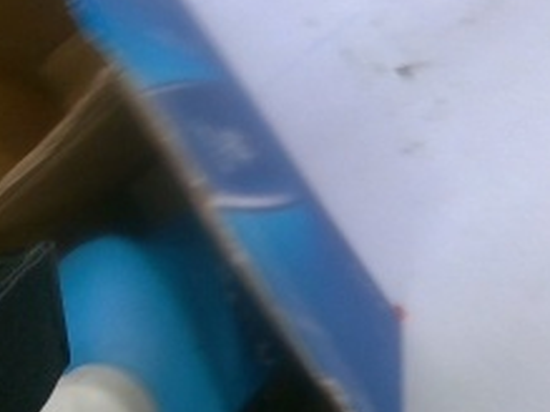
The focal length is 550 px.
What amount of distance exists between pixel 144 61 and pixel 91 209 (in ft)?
0.427

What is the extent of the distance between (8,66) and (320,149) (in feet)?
0.581

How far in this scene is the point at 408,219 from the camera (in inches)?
12.01

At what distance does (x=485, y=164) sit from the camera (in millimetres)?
293

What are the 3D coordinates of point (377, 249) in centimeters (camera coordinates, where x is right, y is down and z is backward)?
(5.9, 2.5, -31.0)

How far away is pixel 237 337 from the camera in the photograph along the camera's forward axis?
0.190 meters

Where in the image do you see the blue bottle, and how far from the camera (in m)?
(149,342), 0.156 m

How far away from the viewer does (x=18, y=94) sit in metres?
0.295

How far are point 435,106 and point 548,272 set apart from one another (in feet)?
0.358

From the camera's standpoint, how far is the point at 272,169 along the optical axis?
0.251 metres

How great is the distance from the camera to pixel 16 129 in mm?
273

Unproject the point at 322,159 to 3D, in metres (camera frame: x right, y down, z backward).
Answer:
(0.027, -0.026, -0.309)

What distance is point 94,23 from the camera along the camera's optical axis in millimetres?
152

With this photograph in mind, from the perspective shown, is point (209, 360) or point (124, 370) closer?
point (124, 370)

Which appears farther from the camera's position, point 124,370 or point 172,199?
point 172,199

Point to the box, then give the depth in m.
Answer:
(295,272), 0.186 m

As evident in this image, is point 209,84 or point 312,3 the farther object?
point 312,3

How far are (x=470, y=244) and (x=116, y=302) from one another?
0.210 metres

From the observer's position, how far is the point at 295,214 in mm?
235
